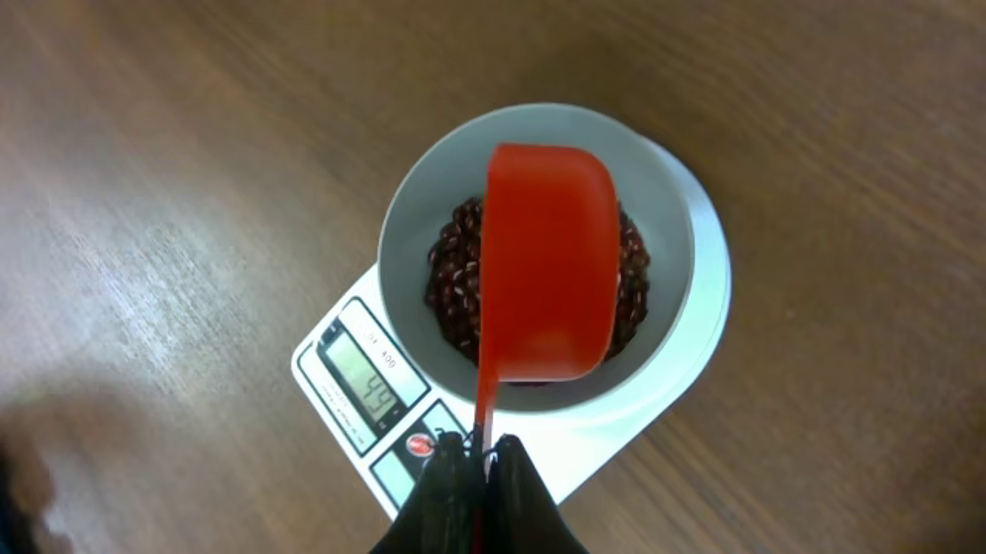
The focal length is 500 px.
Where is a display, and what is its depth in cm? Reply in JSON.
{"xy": [375, 394], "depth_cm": 26.3}
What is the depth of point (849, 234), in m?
0.239
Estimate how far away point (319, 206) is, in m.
0.318
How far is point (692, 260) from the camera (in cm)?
17.0
